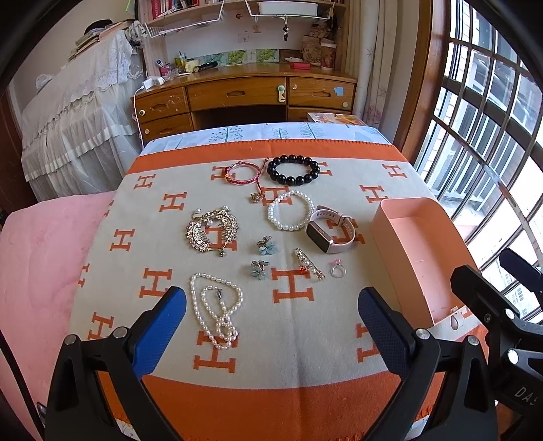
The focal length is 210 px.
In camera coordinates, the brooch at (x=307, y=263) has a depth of 9.8 in.
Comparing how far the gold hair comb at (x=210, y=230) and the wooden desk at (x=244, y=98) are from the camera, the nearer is the gold hair comb.
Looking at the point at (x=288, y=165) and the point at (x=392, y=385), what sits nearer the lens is the point at (x=392, y=385).
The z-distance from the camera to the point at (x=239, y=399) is 6.2 in.
